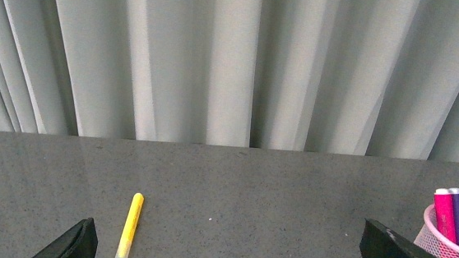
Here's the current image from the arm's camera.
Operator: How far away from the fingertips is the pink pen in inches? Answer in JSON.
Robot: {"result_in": 13.9}
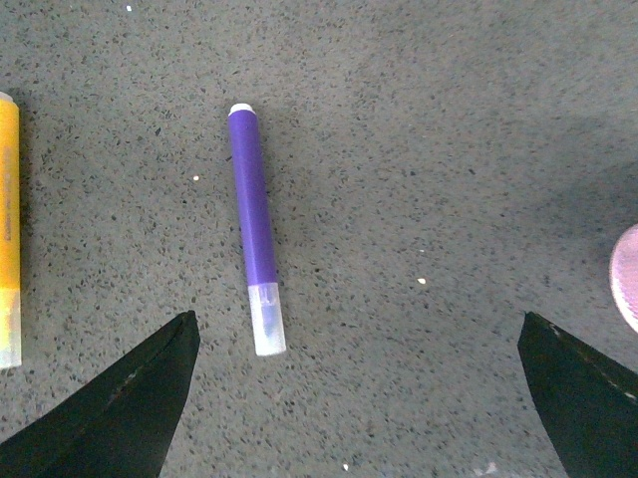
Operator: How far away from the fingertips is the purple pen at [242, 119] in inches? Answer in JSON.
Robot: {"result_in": 5.8}
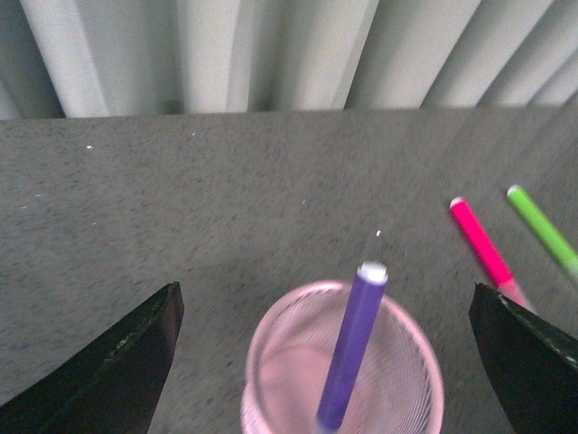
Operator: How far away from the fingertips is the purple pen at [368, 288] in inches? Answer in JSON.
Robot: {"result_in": 2.7}
